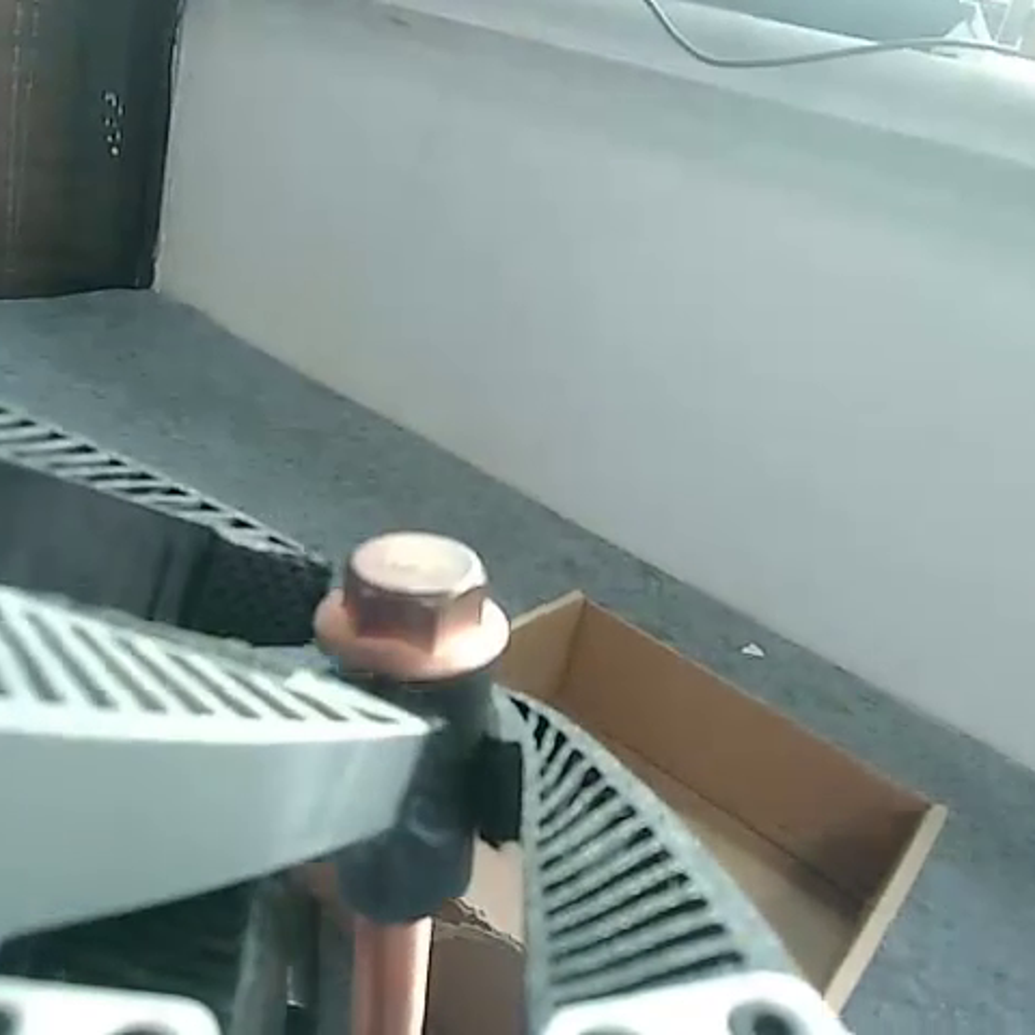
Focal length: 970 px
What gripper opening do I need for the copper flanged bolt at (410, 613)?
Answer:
Around 20 millimetres.
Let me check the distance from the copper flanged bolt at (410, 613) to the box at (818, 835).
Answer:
Around 292 millimetres.
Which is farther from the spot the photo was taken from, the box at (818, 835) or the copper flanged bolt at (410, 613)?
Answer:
The box.
